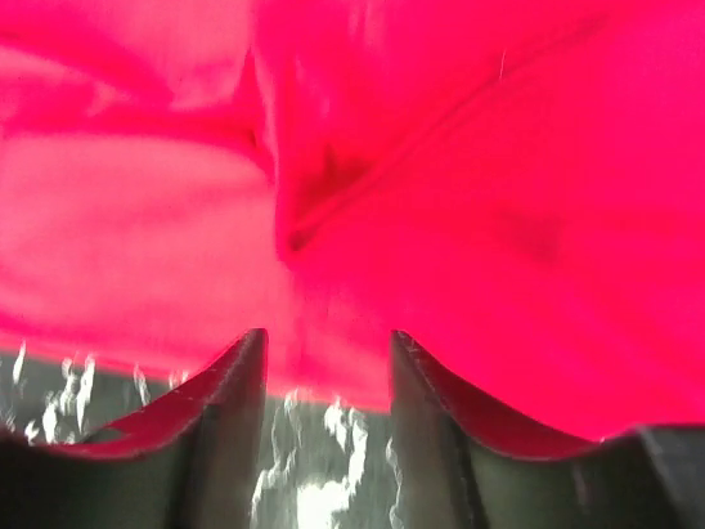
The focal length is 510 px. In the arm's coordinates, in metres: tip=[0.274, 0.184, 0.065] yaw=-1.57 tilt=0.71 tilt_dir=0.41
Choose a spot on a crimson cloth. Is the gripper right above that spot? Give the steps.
Crimson cloth: at (476, 158)
Spot straight below the gripper: (369, 298)
Gap right in the picture: about 0.038 m
Gap up in the picture: about 0.053 m
Picture right, in the arm's axes = (cos(yaw), sin(yaw)) = (cos(-1.57), sin(-1.57)) = (0.001, -1.000)
Picture up, in the arm's axes = (-sin(yaw), cos(yaw)) = (1.000, 0.001)
Move = gap right * picture right + gap up * picture up = 0.038 * (0.001, -1.000) + 0.053 * (1.000, 0.001) = (0.053, -0.038) m
New position = tip + move = (0.274, 0.184) + (0.053, -0.038) = (0.327, 0.146) m
Distance to move = sqrt(0.053^2 + (-0.038)^2) = 0.065 m
Lined up (within 0.02 m)? 0.065 >= 0.02, so no
